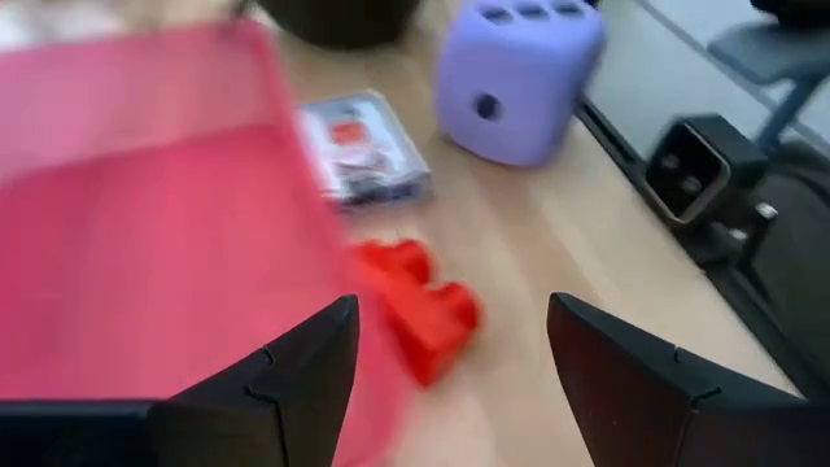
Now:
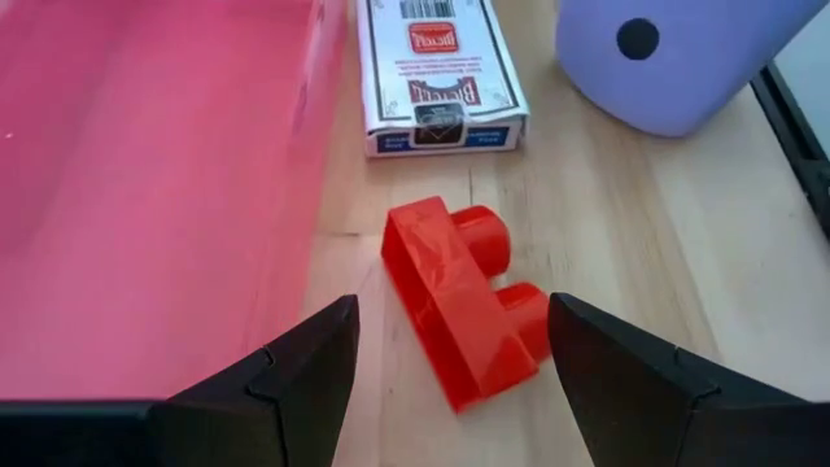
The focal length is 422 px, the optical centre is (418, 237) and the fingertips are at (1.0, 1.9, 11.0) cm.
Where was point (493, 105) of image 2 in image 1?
[405, 171]
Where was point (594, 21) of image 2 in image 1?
[459, 102]
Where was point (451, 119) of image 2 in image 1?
[376, 186]
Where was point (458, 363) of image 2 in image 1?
[417, 348]
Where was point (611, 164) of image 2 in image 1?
[496, 192]
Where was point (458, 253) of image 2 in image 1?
[396, 272]
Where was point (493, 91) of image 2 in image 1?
[402, 161]
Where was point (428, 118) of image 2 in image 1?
[359, 188]
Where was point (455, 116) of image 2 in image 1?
[378, 183]
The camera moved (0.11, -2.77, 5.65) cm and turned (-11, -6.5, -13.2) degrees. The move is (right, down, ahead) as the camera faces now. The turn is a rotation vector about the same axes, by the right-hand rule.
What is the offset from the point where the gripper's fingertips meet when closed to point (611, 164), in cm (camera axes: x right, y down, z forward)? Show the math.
In image 1: (496, 192)
Lens distortion: small
Without the rotation = (496, 192) rotated by (11, 6.5, 13.2) degrees = (569, 132)
Shift in x = 569 - 611 = -42 px
Pixels from centre = 569 - 418 = 151 px
Depth = (focal length · move right - pixels from centre · move ahead) / shift = (422 · 0.11 - 151 · 5.65) / (-42) = (46.42 - 853.15) / (-42) = -806.73 / (-42) = 19.2 cm
Right of the camera = (x - centre x) · depth / focal length = (611 - 418) · 19.2 / 422 = 8.8 cm
Down from the camera = (y - centre y) · depth / focal length = (164 - 237) · 19.2 / 422 = -3.3 cm
From the fingertips = (right, down, depth) - fingertips = (8.8, -3.3, 19.2) - (1.0, 1.9, 11.0) = (7.8, -5.2, 8.2) cm
If I closed now, would that point be between the fingertips? no
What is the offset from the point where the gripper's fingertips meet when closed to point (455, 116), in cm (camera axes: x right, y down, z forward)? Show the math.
In image 1: (378, 183)
Lens distortion: small, but the parallax is too slight for a reliable depth
Depth ≈ 17.0 cm
Right of the camera = (x - centre x) · depth / focal length = (455 - 418) · 17.0 / 422 = 1.5 cm
Down from the camera = (y - centre y) · depth / focal length = (116 - 237) · 17.0 / 422 = -4.9 cm
From the fingertips = (right, down, depth) - fingertips = (1.5, -4.9, 17.0) - (1.0, 1.9, 11.0) = (0.5, -6.8, 6.0) cm
If I closed now, would that point be between the fingertips? no
